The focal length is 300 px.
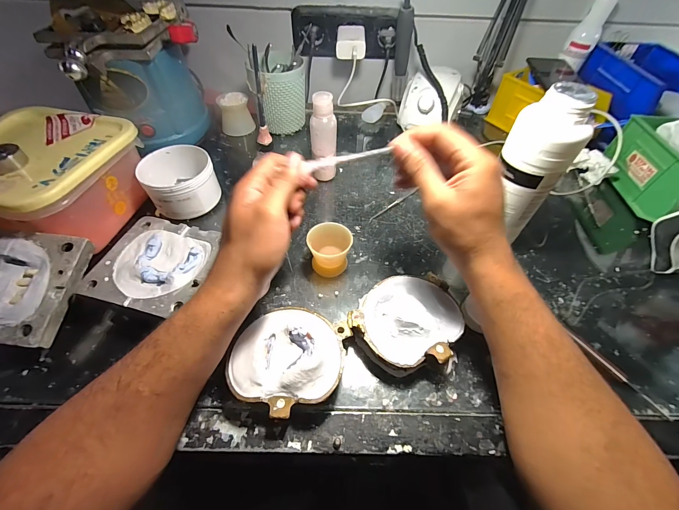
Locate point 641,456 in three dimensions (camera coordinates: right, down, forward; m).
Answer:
(0.204, 0.136, 0.202)

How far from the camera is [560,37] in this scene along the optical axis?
0.574 m

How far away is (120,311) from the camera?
36.1 centimetres

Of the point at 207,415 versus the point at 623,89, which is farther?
the point at 623,89

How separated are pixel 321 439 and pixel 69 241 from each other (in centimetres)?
32.7

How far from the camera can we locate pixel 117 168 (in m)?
0.373

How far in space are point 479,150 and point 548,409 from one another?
0.202m

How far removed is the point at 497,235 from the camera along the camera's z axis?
245mm

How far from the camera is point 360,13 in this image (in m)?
0.556

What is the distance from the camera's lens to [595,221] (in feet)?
1.774

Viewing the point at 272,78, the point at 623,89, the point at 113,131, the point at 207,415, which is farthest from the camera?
the point at 623,89

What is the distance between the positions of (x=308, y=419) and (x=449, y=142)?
0.271 metres

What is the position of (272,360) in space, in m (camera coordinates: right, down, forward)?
(-0.062, 0.098, 0.279)

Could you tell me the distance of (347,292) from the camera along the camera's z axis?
0.356 metres

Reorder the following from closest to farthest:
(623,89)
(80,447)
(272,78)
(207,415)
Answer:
(80,447), (207,415), (272,78), (623,89)

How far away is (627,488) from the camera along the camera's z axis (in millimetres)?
194

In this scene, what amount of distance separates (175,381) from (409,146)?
0.266 m

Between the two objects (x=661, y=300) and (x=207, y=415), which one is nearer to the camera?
(x=207, y=415)

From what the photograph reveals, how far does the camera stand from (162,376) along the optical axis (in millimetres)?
217

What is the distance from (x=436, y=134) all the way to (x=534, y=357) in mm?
192

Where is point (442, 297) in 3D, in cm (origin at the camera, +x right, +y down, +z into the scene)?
(11.1, 4.5, 32.4)

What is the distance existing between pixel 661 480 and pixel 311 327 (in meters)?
0.268

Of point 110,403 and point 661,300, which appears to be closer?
point 110,403
